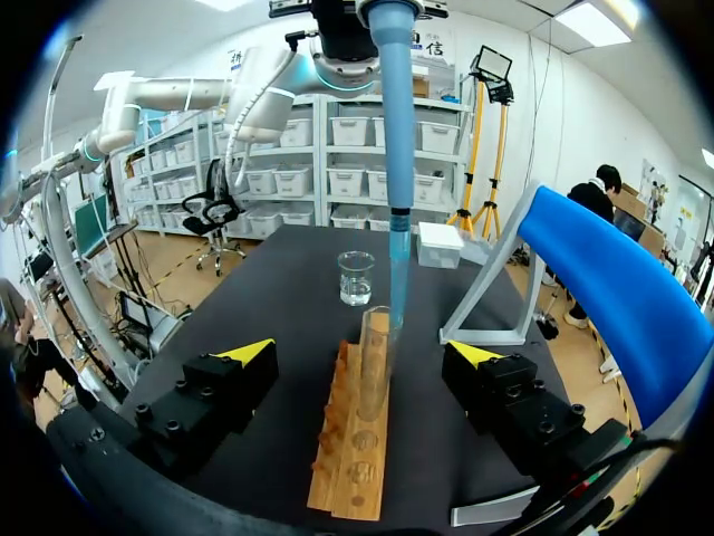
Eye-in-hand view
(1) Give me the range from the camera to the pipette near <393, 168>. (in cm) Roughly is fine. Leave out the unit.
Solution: 8
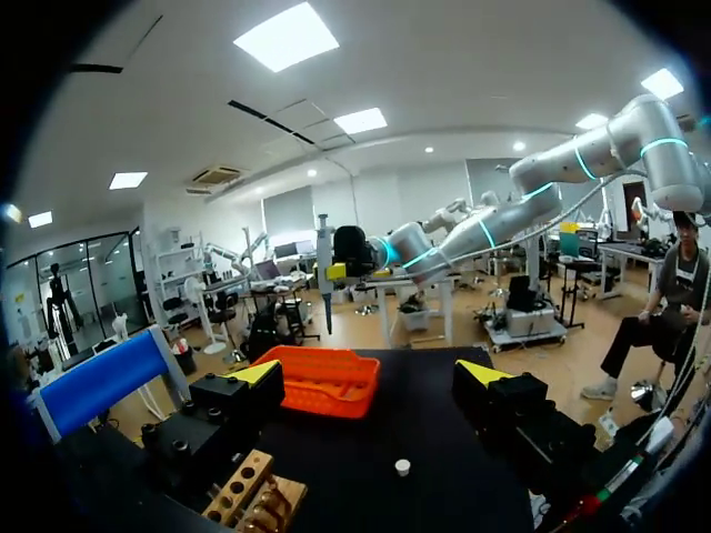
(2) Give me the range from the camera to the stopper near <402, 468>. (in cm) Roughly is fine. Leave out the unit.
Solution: 26
